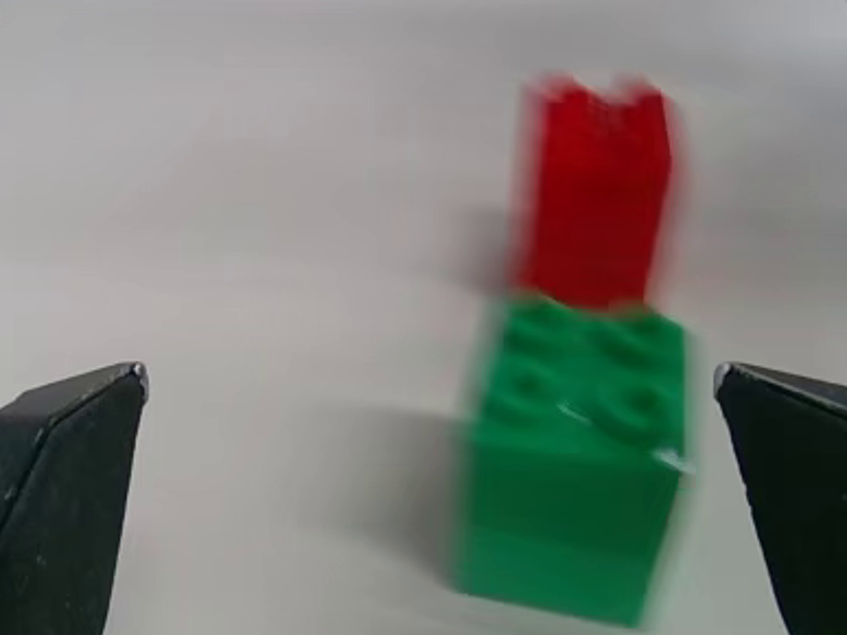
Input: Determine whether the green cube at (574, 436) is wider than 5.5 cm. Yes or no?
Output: no
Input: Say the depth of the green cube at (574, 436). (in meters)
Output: 0.114 m
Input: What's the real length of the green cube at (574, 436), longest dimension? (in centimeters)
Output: 4.5 cm
